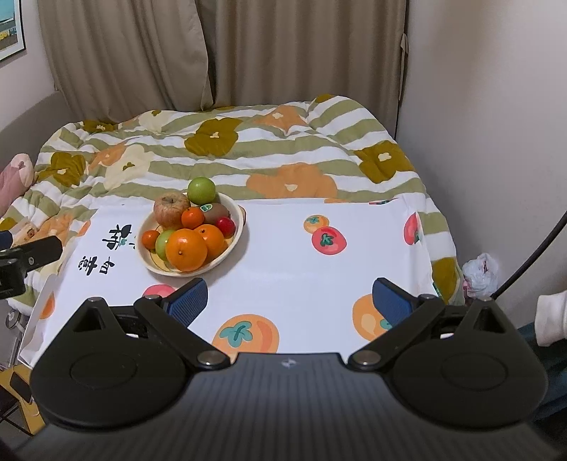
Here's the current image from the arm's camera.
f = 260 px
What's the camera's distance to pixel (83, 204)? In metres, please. 0.83 metres
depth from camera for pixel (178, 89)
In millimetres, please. 1200 millimetres
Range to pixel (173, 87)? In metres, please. 1.20 metres
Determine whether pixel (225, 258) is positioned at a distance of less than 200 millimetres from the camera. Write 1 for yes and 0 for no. 0
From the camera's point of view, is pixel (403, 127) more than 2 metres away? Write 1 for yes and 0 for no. 0
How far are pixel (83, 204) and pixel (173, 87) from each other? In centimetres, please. 77 centimetres
